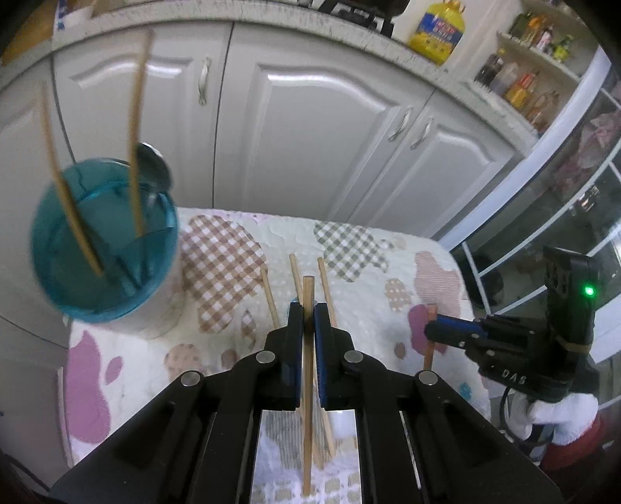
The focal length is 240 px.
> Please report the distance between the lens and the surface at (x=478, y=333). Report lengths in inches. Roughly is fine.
7 inches
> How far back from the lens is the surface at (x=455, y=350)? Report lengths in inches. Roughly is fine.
12 inches
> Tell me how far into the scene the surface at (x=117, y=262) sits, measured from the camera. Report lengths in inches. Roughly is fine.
6 inches
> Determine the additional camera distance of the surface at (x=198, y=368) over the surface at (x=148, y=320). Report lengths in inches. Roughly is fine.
2 inches
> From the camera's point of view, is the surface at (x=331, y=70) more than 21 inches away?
Nope
